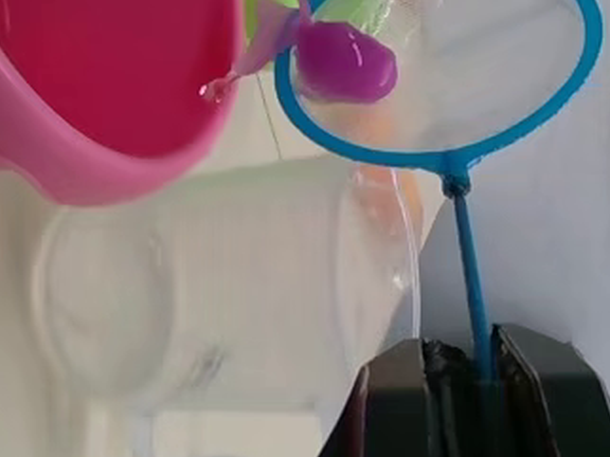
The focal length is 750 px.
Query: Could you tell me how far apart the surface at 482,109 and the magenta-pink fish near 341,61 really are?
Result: 3.5 cm
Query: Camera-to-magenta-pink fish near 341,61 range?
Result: 18.1 cm
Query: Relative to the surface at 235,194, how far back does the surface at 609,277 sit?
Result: 50.9 cm
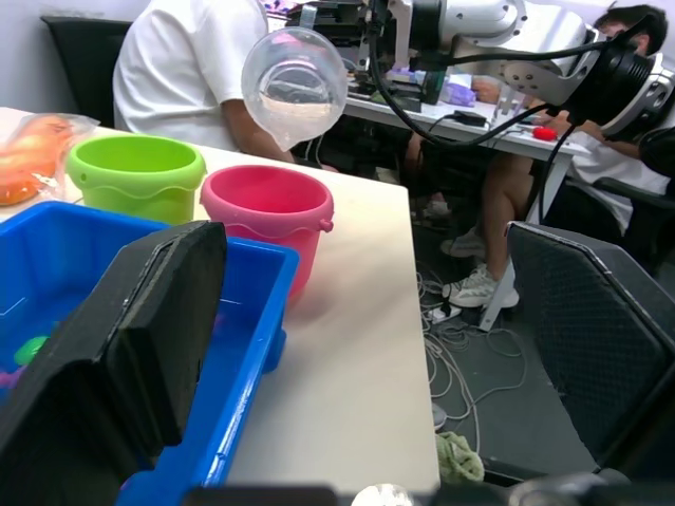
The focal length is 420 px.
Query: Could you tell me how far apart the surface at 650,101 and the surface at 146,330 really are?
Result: 39.3 cm
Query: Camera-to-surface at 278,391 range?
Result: 29.5 cm
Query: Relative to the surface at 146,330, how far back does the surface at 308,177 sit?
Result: 33.6 cm
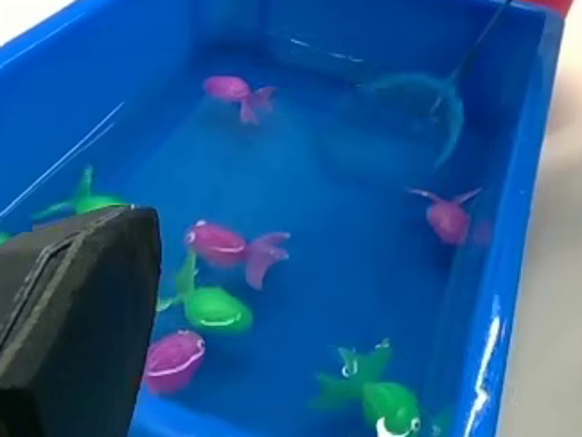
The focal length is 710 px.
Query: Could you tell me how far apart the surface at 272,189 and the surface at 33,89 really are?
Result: 10.8 cm
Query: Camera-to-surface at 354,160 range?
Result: 34.7 cm
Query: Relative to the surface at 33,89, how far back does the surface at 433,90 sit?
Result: 11.0 cm
